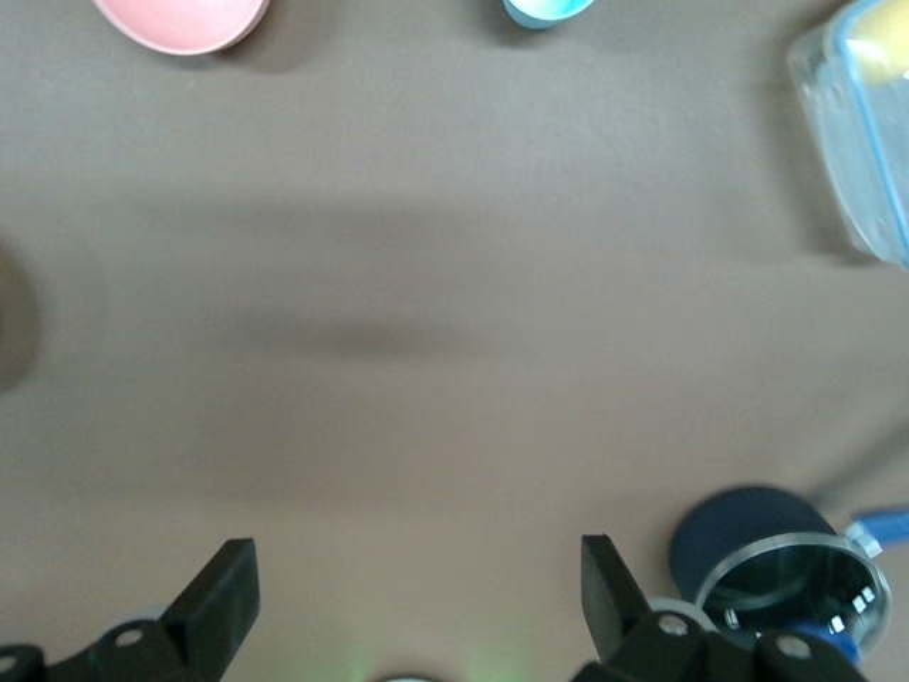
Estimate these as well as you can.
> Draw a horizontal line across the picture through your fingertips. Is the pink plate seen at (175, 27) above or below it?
above
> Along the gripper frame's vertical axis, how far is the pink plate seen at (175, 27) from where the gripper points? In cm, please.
up: 26.9cm
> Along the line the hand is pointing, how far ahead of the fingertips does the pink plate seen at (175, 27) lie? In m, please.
0.286m
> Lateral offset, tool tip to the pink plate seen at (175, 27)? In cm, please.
left: 20.2cm
